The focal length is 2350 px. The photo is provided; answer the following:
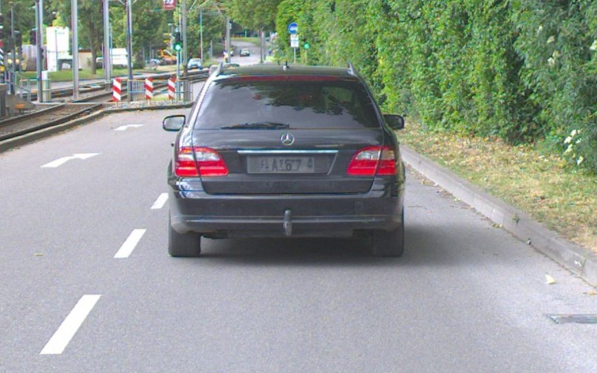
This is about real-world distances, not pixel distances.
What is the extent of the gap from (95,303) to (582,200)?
8.56 meters

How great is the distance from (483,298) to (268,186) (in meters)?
2.23

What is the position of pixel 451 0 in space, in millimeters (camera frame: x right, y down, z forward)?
(2469, -3000, 38059)

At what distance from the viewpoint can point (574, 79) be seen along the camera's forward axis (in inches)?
1046

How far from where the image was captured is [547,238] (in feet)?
63.4

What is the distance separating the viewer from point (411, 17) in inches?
1974

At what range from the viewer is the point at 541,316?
1420 centimetres

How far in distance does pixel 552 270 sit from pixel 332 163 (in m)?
1.87

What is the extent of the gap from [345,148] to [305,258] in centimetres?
167

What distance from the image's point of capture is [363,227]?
653 inches

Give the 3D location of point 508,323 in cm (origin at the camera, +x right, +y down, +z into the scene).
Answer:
(121, 79, 1364)

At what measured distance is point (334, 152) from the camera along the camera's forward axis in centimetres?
1652

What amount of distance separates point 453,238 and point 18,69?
5932 centimetres

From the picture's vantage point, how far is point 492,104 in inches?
1415

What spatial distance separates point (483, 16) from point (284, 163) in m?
19.2

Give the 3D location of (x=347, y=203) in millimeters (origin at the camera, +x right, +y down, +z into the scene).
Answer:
(350, 122, 16622)

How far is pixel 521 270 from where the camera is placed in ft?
56.0

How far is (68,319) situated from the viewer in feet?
45.0
